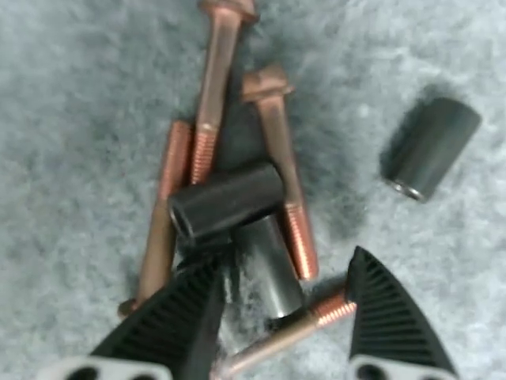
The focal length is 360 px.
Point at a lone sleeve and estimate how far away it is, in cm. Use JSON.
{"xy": [431, 147], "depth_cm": 11.6}
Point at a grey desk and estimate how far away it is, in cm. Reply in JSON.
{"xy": [72, 95], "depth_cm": 11.5}
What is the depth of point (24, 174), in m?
0.12
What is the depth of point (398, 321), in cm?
8.9
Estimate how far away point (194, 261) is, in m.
0.12
